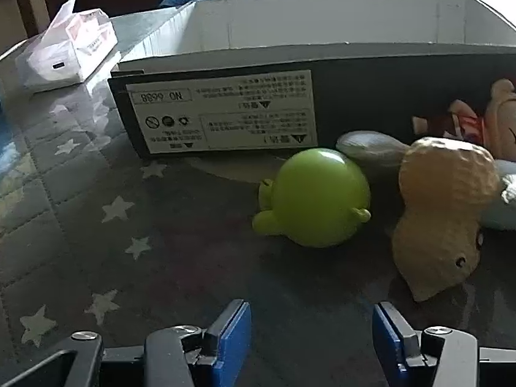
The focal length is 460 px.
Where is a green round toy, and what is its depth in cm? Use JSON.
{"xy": [319, 206], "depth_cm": 20.6}
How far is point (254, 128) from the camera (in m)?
0.28
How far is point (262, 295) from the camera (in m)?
0.21
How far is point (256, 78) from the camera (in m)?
0.26
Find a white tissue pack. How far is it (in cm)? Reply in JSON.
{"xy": [65, 46], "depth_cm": 42.5}
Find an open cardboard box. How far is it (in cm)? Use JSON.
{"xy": [322, 89], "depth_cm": 26.3}
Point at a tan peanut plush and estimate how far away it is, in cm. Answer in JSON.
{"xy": [445, 206], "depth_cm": 18.6}
